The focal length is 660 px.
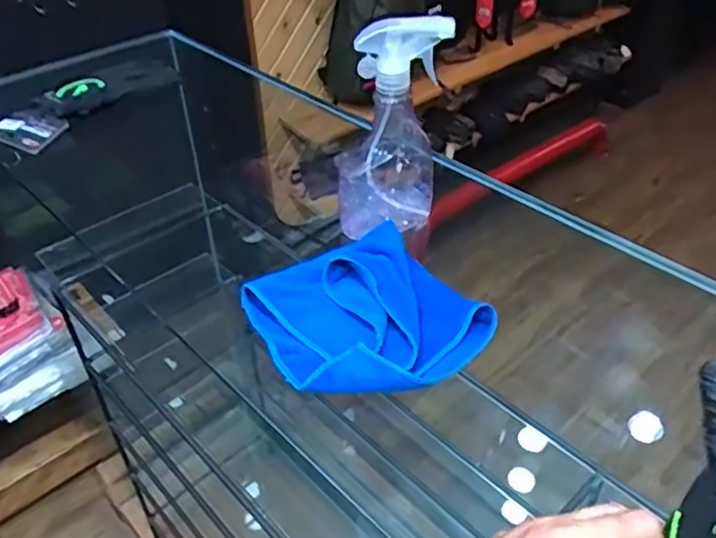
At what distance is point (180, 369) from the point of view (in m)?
1.49

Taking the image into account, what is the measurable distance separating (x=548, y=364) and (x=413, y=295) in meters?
1.64

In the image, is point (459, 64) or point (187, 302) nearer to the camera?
point (187, 302)

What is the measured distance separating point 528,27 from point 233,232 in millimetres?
1434

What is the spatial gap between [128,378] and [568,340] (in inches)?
54.37

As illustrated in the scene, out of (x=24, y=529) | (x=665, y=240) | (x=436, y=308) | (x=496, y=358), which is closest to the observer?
(x=436, y=308)

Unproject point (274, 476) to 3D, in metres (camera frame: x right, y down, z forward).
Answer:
(-0.228, 0.565, 1.797)

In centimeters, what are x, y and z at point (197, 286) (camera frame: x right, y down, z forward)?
(-36.0, 3.9, 148.2)

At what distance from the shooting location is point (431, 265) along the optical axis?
237.8 cm

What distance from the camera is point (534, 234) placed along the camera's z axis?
8.039 feet

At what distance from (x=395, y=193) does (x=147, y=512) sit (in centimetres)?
114.6

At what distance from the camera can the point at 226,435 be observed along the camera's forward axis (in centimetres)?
175.3

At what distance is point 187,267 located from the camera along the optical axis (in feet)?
4.71

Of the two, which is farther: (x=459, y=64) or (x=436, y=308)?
(x=459, y=64)

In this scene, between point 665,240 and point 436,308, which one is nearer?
point 436,308

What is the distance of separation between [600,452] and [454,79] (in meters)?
1.32

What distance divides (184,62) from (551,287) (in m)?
1.59

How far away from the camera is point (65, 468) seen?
170.5 cm

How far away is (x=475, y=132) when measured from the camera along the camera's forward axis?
255.1 cm

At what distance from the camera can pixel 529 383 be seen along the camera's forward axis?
2047mm

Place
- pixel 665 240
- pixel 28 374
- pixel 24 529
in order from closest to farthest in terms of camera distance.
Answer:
pixel 28 374 → pixel 24 529 → pixel 665 240

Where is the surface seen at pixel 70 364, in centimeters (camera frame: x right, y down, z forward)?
(-61.0, 20.2, 139.5)

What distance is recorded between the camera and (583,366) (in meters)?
2.08
